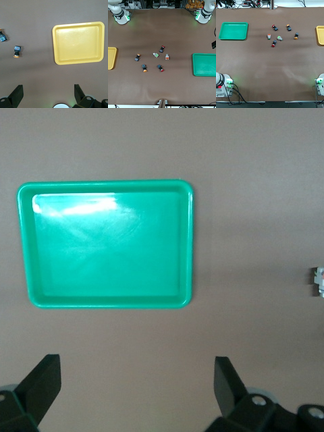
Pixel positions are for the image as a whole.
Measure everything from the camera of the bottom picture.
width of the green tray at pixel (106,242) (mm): 339
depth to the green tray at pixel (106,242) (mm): 536
